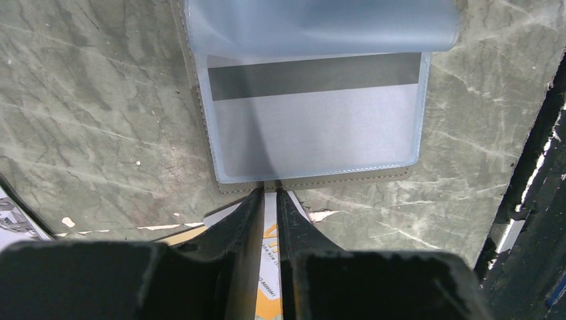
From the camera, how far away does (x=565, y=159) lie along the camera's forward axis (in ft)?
0.525

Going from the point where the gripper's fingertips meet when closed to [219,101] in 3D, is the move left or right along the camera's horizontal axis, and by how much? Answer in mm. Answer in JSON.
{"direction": "left", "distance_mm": 19}

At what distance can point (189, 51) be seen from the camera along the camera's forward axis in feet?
0.395

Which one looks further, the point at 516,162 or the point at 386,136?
the point at 516,162

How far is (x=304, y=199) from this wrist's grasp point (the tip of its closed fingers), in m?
0.024

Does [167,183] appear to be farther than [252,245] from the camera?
Yes

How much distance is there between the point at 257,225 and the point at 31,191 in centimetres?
12.7

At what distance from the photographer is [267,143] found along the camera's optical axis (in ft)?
0.417

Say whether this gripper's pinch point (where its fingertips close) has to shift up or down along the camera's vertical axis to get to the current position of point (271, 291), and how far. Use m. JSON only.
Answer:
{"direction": "down", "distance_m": 0.072}

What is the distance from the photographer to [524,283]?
0.214 m

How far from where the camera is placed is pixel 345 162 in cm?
13.4

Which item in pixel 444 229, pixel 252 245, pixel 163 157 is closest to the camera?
pixel 252 245

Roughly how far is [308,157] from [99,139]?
100 millimetres

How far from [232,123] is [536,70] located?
14.4 cm

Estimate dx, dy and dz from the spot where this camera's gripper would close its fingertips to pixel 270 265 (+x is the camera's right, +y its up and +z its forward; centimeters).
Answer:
(-0.1, -5.0, 3.6)

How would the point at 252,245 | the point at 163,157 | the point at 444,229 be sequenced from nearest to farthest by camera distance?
the point at 252,245 < the point at 163,157 < the point at 444,229

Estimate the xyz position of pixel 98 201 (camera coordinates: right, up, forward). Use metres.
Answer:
(-0.100, -0.022, 0.156)

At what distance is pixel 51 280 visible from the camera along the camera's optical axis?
0.102 ft

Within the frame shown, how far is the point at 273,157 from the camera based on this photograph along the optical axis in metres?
0.131

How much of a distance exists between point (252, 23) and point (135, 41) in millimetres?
52

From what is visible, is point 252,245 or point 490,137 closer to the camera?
point 252,245

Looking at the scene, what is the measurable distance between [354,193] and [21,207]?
0.182 metres

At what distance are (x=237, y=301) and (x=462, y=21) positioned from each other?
0.453 ft

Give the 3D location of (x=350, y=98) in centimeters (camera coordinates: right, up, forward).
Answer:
(2.8, 2.6, 12.0)

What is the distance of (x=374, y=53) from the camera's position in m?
0.112

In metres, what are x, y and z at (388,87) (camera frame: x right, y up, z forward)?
(0.044, 0.031, 0.118)

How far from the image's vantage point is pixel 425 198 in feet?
0.553
